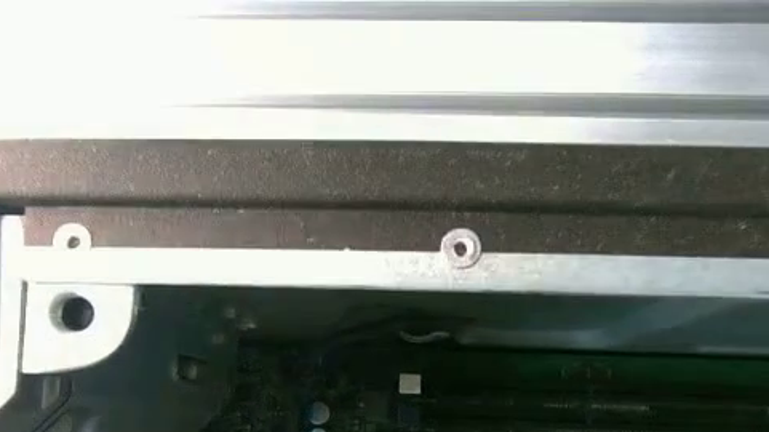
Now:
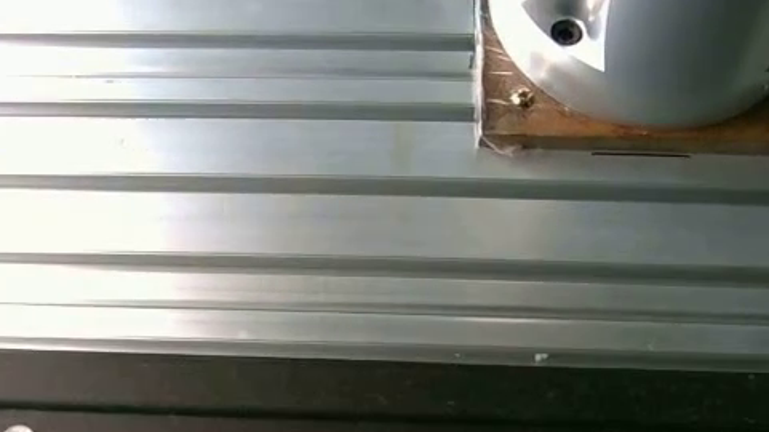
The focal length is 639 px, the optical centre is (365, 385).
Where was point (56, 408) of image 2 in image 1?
[111, 204]
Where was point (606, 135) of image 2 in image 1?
out of view
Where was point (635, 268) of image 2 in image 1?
[694, 100]
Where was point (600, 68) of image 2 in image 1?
out of view
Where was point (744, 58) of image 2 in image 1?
out of view
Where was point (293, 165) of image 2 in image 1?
out of view
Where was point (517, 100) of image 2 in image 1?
out of view
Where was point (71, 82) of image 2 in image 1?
out of view
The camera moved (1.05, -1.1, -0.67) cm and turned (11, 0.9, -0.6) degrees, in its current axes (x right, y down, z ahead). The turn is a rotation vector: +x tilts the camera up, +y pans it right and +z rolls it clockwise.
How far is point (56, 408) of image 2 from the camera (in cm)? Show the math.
In image 1: (111, 204)
Lens distortion: small
Corrected for the turn = (111, 204) rotated by (-11, -0.9, 0.6) degrees = (110, 328)
Disparity in y = 328 - 408 = -80 px
Pixels from centre = 328 - 385 = -57 px
Depth = (focal length * move down - pixels from centre * move ahead) / disparity = (639 * (-1.1) - (-57) * (-0.67)) / (-80) = (-702.9 - 38.19) / (-80) = -741.09 / (-80) = 9.3 cm
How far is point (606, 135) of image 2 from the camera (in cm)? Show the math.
In image 1: out of view, so can't triangulate
Depth ~ 28.2 cm
